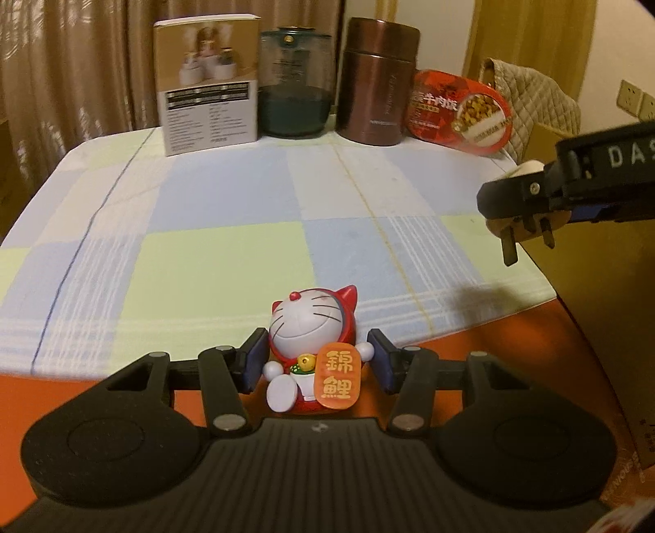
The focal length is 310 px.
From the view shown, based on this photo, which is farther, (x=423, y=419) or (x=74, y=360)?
(x=74, y=360)

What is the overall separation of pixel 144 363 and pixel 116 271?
0.561ft

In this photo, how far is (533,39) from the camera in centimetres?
44.1

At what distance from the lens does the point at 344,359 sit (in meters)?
0.122

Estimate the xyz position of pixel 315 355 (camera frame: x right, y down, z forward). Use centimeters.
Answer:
(-0.2, 4.1, 13.1)

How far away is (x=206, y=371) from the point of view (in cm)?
8.5

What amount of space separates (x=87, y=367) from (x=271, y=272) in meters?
0.154

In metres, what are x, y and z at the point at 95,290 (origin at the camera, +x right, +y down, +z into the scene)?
(-0.177, 0.023, 0.195)

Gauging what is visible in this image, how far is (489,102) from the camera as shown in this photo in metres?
0.415

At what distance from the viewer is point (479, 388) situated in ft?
0.232

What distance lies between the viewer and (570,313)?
0.220 m

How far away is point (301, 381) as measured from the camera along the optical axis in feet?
0.388

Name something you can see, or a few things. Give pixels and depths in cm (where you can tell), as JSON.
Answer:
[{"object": "brown flask", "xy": [378, 82], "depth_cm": 37.1}, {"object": "plug", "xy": [527, 168]}, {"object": "glass jar", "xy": [295, 82]}, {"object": "white product box", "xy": [209, 82], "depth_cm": 31.7}, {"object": "red meal tub", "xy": [458, 110], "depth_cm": 43.6}]

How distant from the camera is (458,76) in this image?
40.9 centimetres

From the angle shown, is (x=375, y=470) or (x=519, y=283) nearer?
(x=375, y=470)

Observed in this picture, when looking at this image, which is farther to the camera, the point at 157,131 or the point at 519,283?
the point at 157,131

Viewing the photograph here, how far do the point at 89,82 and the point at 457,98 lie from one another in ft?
4.456

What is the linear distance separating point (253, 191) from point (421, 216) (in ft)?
0.576
